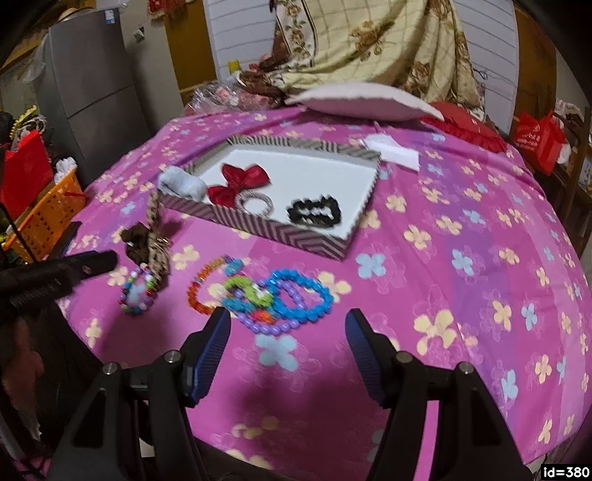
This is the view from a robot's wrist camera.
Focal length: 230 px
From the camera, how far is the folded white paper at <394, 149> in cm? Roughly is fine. 38 cm from the camera.
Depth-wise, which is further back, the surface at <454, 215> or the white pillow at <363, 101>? the white pillow at <363, 101>
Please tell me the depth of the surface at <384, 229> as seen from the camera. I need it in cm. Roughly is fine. About 27 cm from the camera.
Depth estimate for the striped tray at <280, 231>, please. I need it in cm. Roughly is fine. Maybe 25 cm.
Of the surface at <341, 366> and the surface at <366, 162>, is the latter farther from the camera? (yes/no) Yes
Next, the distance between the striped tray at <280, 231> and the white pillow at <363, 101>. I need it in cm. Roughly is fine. Around 48 cm.
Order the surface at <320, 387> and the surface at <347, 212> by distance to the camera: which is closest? The surface at <320, 387> is nearer.
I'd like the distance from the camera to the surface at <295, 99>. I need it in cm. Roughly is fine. Depth: 50 cm.
